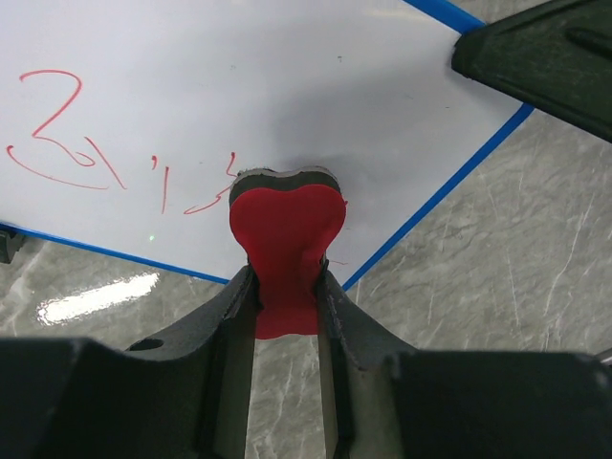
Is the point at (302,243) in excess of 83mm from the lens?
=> yes
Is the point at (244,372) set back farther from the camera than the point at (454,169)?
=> no
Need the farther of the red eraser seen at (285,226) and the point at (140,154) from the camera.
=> point at (140,154)
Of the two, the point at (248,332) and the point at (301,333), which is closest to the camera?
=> point at (248,332)
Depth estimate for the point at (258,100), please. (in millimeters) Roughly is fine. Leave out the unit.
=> 156
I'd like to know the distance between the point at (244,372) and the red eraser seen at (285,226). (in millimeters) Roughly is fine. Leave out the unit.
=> 46
